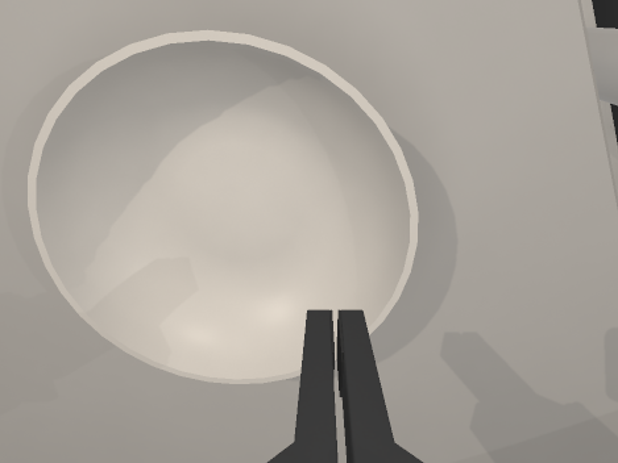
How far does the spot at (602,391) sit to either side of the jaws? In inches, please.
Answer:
Looks like 6.3 in right.
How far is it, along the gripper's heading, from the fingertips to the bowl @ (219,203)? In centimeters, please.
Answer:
Roughly 8.8 cm.
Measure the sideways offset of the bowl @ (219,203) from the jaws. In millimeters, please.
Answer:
My estimate is 48 mm left.
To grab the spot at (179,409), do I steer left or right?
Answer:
Easy: left.
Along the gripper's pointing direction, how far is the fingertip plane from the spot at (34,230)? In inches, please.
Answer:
Approximately 2.1 in.
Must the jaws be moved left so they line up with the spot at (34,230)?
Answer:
Yes
